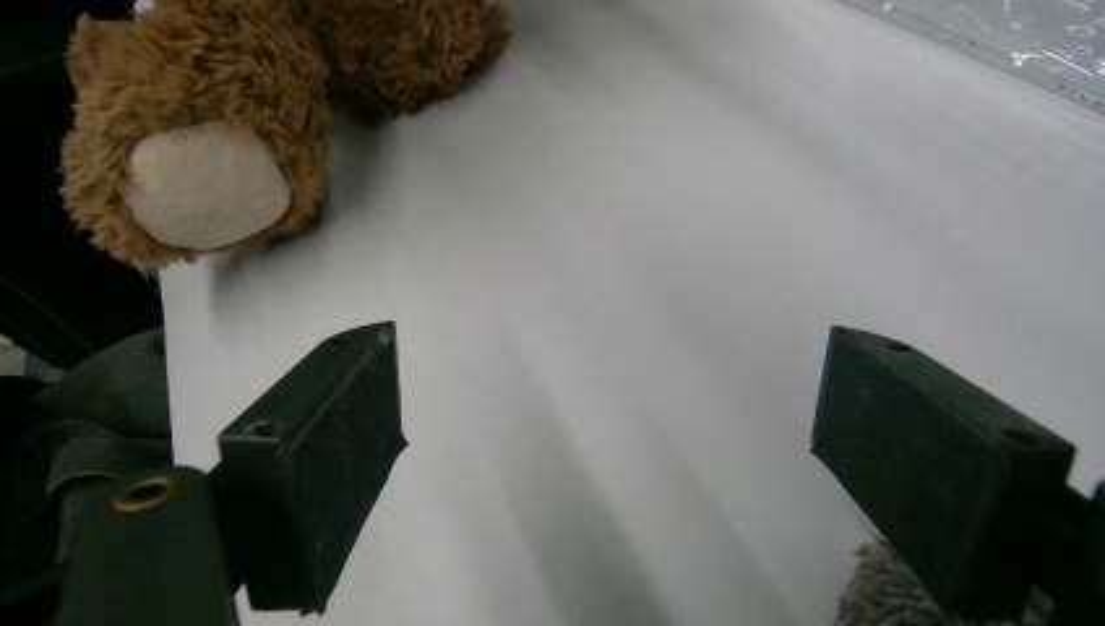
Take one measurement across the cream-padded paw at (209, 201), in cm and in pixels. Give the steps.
Actual size ~ 4.0 cm
Edge pixels: (182, 129), (226, 246)
Apparent size = sqrt((226 - 182)**2 + (246 - 129)**2) = 125 px
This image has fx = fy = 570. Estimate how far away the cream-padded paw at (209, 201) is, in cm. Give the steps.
Distance = focal length * actual size / apparent size = 570 * 4.0 / 125 = 18.2 cm
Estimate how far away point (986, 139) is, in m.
0.172
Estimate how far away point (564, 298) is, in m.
0.177
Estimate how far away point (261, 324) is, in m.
0.201
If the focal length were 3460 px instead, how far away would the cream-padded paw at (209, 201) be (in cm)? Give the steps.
Distance = focal length * actual size / apparent size = 3460 * 4.0 / 125 = 110.7 cm
